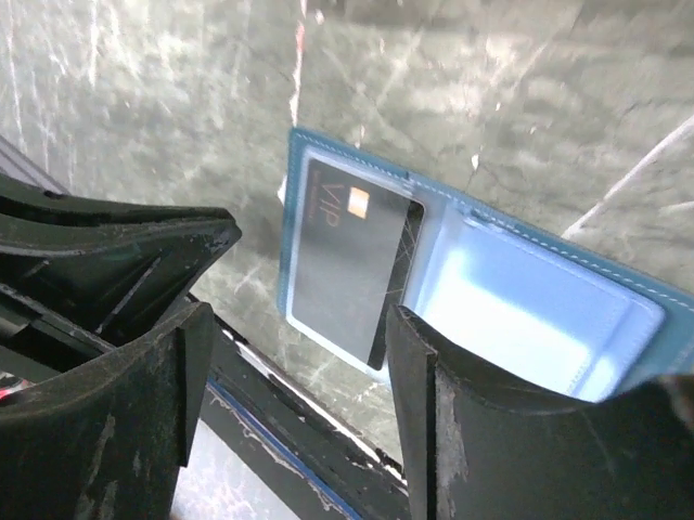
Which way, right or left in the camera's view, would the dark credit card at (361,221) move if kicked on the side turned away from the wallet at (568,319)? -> right
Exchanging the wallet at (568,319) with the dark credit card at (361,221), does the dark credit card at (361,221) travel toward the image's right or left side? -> right
